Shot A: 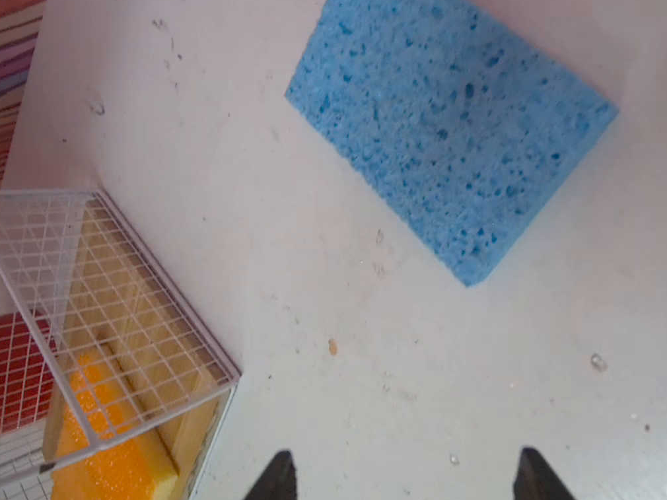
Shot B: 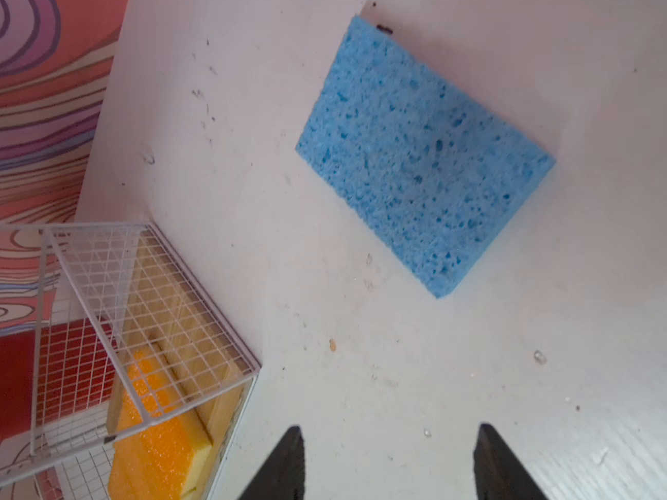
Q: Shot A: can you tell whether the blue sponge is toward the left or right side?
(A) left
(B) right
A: (B) right
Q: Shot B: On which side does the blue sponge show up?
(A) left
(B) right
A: (B) right
